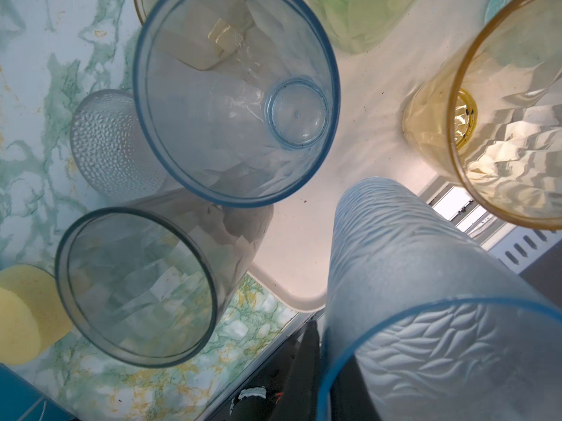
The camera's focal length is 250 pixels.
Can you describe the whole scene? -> Several see-through tumblers in blue, grey, amber and green tints are gathered on and around a pale tray, seen from above. One textured bluish tumbler is close to the camera at the lower right, near dark gripper parts. A yellow object sits at the left edge, and the surface underneath has a marbled pattern.
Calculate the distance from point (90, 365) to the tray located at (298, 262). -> Estimated: 12.8 inches.
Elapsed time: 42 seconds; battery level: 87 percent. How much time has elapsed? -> The elapsed time is 42 seconds.
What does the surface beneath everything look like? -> It is a pale surface with a green and yellowish marbled pattern.
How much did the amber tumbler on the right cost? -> Can't tell from the photo.
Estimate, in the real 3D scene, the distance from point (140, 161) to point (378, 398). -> Approximately 7.6 inches.
